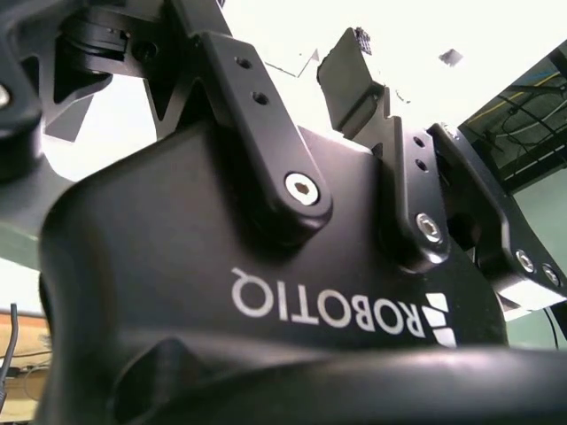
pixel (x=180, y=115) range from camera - 4.1 in
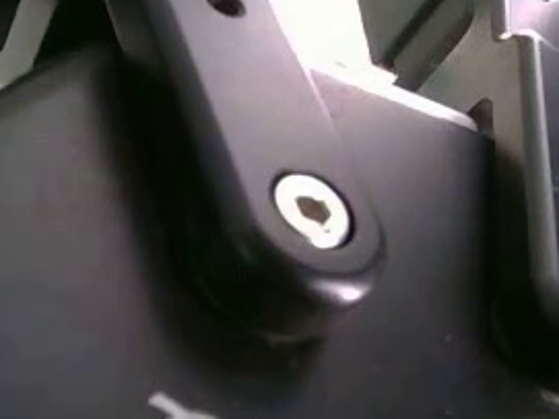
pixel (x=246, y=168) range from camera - 2.9 in
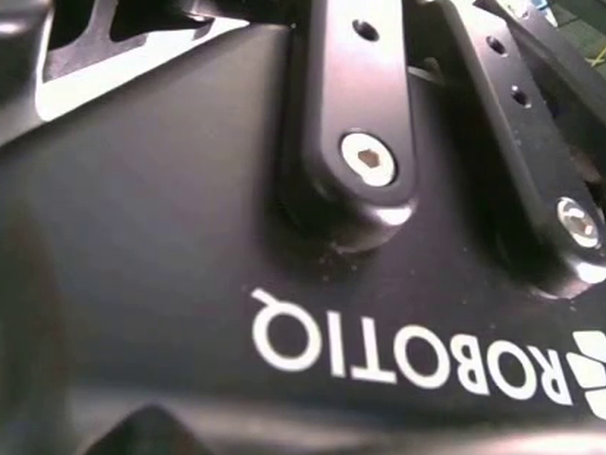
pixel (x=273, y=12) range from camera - 5.0 in
